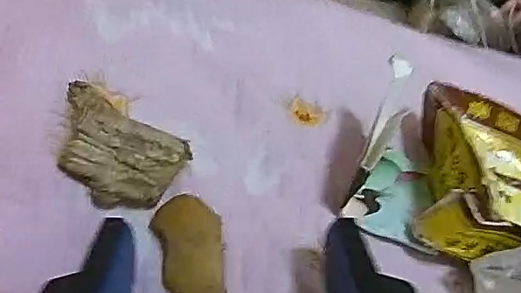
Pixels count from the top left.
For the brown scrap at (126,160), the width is 27mm.
